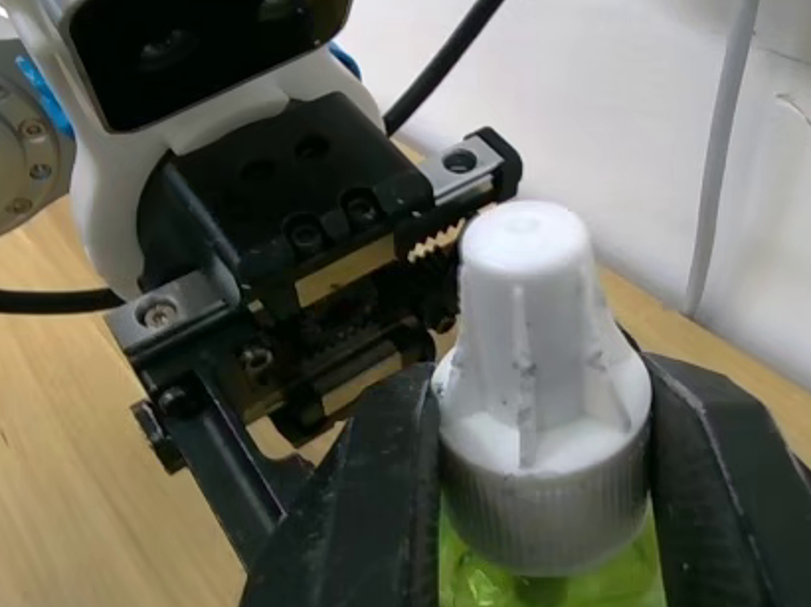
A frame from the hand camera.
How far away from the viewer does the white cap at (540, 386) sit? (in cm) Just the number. 8
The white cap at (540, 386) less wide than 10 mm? no
